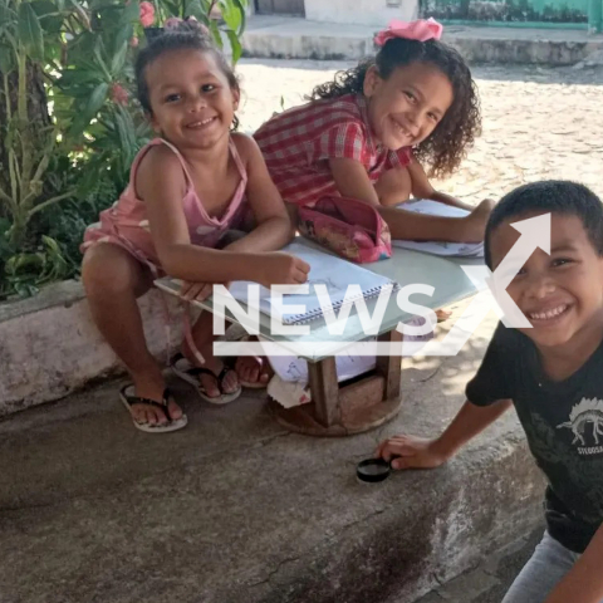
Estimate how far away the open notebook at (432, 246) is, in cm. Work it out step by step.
Endpoints: (394, 239), (482, 257)
Actual size ≈ 24.5 cm
Size in the image = sqrt((482 - 394)^2 + (257 - 239)^2) = 90 px
Focal length ≈ 870 px
Depth = focal length * actual size / size in the image = 870 * 24.5 / 90 = 236.8 cm
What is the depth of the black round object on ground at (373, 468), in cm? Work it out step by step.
Endpoints: (356, 469), (391, 469)
Actual size ≈ 8.7 cm
Size in the image = 391 - 356 = 35 px
Depth = focal length * actual size / size in the image = 870 * 8.7 / 35 = 216.3 cm
